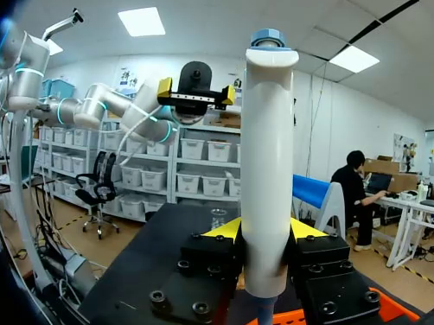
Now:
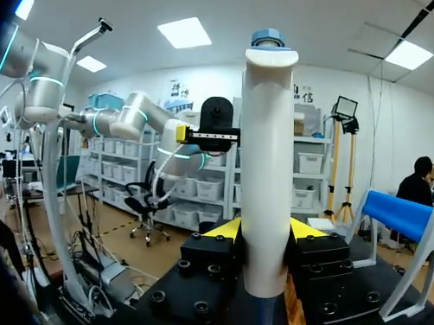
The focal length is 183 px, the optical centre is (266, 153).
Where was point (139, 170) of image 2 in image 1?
[87, 161]
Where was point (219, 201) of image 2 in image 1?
[162, 191]
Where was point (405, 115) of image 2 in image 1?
[344, 113]
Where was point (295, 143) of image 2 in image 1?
[234, 134]
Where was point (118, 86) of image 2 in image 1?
[69, 72]
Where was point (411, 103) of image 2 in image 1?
[352, 102]
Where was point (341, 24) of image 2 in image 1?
[290, 26]
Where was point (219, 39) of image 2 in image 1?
[173, 29]
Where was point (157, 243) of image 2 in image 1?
[108, 235]
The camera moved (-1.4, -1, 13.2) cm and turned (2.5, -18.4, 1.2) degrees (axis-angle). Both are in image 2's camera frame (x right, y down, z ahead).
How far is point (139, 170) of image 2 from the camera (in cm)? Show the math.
Match in image 1: (87, 161)
Lens distortion: too large to triangulate
Depth by eye ≈ 213.4 cm
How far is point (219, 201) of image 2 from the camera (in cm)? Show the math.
Match in image 1: (162, 191)
Lens distortion: too large to triangulate
Depth by eye ≈ 206.6 cm
